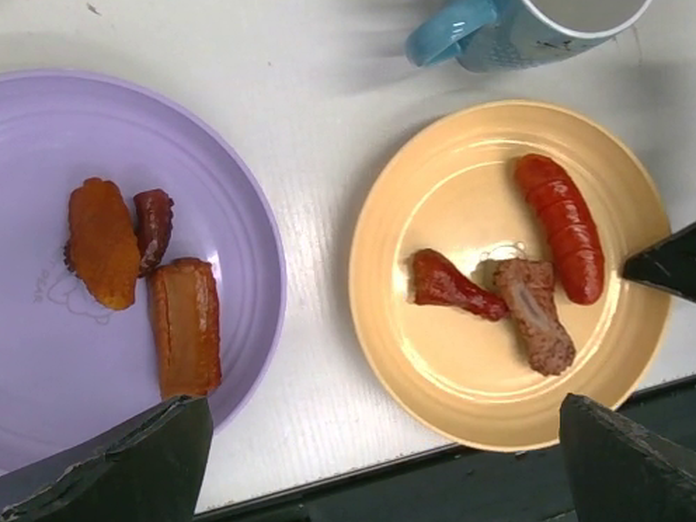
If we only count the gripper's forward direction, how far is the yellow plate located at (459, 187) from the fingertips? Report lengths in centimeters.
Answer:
21.3
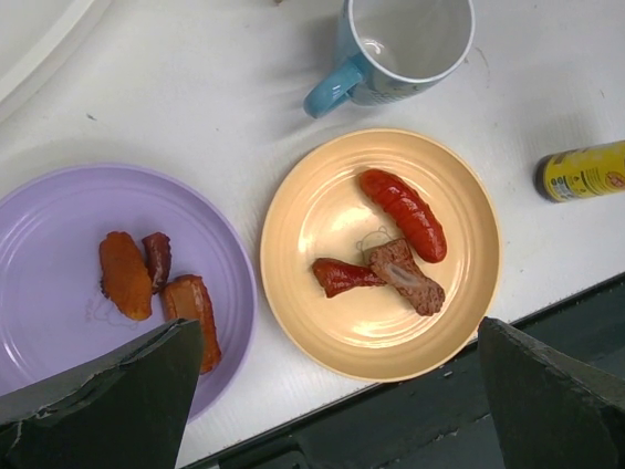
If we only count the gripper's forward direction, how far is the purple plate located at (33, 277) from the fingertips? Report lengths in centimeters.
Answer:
12.9
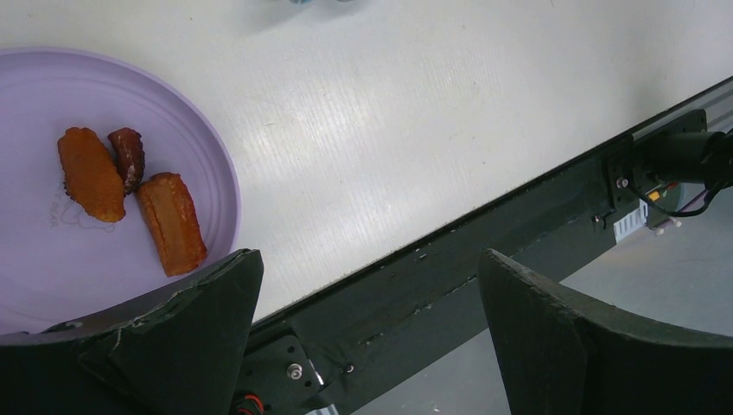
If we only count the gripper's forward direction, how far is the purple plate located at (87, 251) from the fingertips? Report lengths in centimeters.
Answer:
6.3
